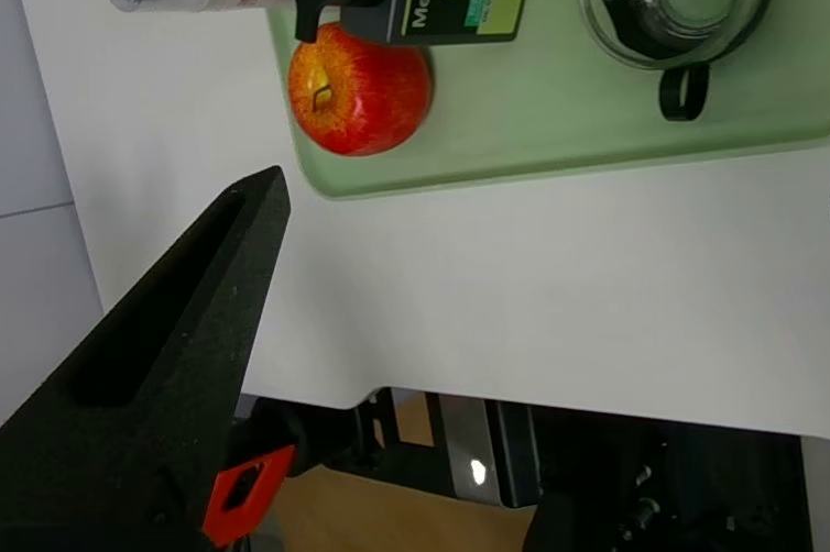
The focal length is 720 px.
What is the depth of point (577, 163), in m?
0.387
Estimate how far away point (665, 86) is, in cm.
31.8
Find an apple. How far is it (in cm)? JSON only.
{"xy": [357, 81], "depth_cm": 38.8}
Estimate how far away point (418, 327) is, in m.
0.480
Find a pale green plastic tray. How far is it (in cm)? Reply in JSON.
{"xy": [543, 109], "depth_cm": 39.4}
